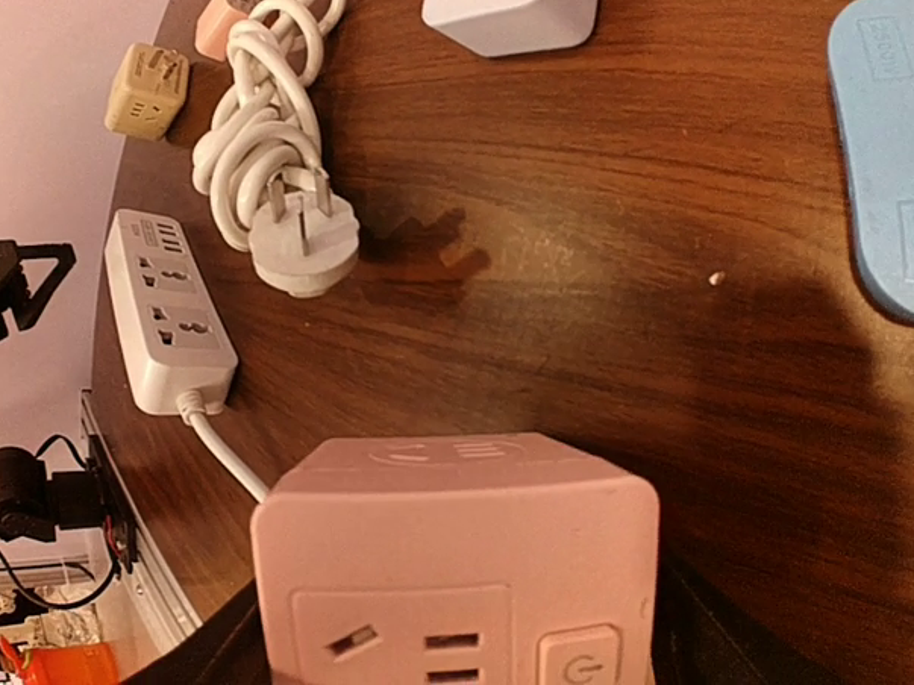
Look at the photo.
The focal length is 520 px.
Using the gripper's own axes, the move from the fingertips to the cube is 0.003 m to the left, 0.029 m up and 0.016 m back.
